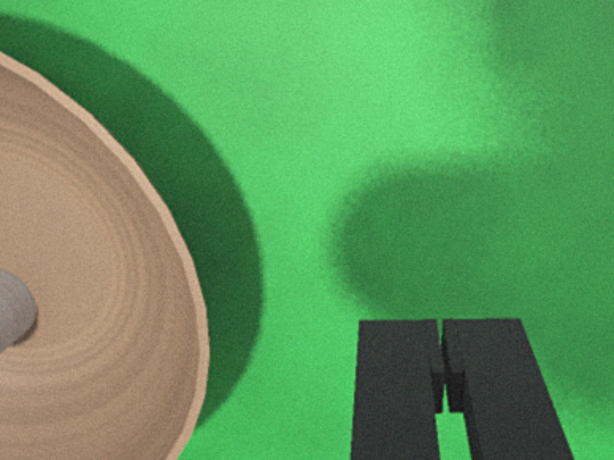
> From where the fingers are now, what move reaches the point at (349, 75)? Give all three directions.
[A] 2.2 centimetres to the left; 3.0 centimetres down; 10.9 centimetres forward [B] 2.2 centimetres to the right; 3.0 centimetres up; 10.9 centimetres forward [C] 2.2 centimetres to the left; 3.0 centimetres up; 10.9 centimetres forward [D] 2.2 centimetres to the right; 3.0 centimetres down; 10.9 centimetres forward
[C] 2.2 centimetres to the left; 3.0 centimetres up; 10.9 centimetres forward
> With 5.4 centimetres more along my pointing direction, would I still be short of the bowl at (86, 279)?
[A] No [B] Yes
[B] Yes
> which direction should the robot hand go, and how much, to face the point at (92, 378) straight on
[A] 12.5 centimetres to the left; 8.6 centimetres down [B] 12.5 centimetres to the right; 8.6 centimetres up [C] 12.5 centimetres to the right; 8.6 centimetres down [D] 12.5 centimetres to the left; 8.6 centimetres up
[A] 12.5 centimetres to the left; 8.6 centimetres down
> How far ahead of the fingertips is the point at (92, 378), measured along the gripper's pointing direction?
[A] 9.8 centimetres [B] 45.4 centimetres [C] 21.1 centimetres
[A] 9.8 centimetres
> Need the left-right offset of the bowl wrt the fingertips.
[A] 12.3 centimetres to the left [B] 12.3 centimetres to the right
[A] 12.3 centimetres to the left
